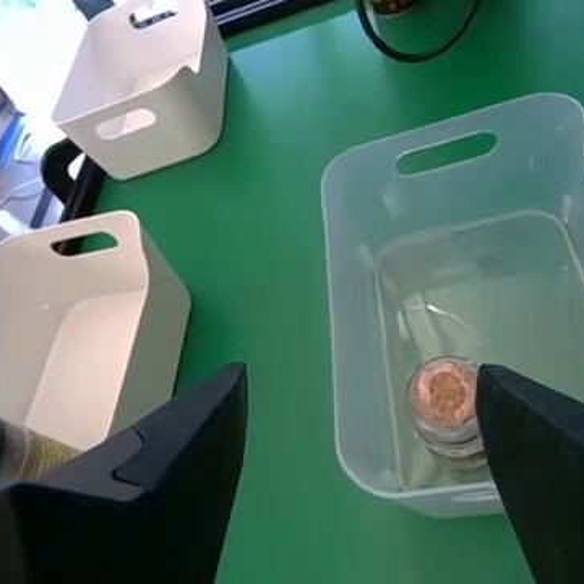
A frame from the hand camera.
Q1. the small spice jar located at (442,388) less than 20 cm from the end effector fingertips
A1. Yep

Q2. whats the distance gripper tips -> the white bin located at (59,351)
I need it in centimetres. A rough figure will do.
A2. 37 cm, roughly.

